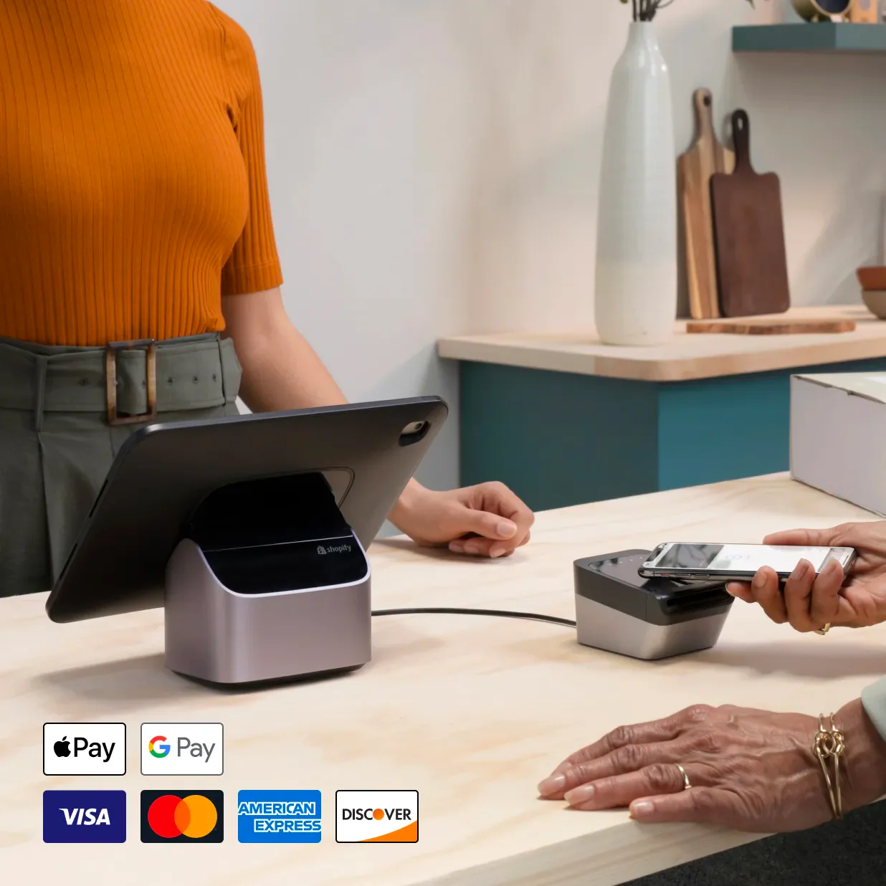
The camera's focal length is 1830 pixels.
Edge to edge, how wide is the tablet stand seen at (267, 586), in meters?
0.136 m.
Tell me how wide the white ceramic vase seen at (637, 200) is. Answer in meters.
0.092 m.
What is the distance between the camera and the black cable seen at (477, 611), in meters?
1.259 m.
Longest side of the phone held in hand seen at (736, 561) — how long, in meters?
0.138 m.
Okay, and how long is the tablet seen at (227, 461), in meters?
0.271 m.
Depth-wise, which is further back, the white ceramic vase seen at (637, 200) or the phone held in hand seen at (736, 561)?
The white ceramic vase.
